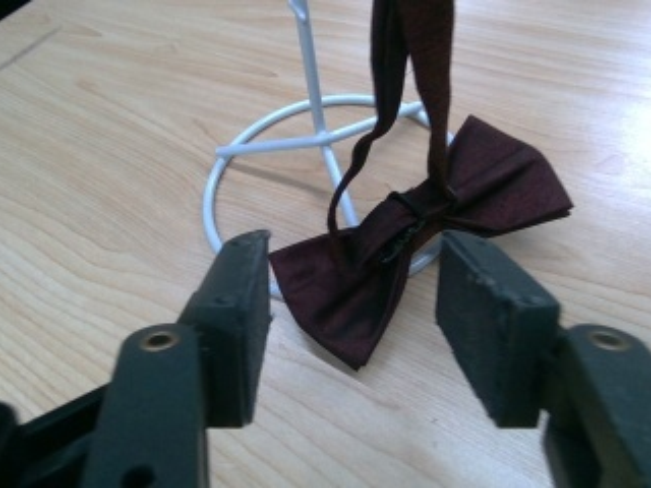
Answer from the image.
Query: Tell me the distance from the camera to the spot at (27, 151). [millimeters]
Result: 285 mm.
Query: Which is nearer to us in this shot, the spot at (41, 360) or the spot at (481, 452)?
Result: The spot at (481, 452).
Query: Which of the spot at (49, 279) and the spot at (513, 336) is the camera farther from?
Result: The spot at (49, 279).
